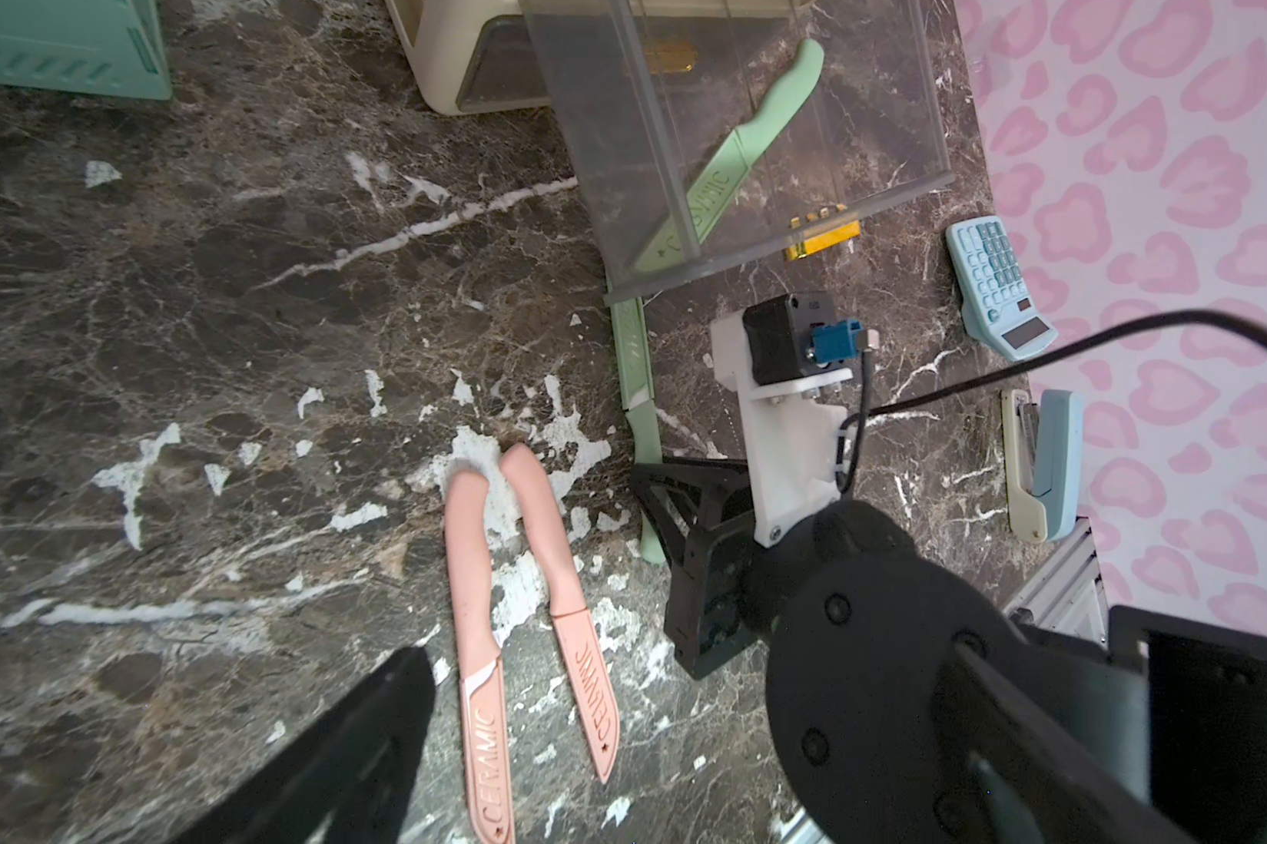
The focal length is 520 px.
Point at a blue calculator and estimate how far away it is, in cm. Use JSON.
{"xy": [1003, 320], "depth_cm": 53.7}
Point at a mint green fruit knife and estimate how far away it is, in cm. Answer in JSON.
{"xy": [757, 141], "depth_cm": 25.5}
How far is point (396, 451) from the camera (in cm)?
23.5
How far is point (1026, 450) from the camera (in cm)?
55.7
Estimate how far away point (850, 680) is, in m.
0.12
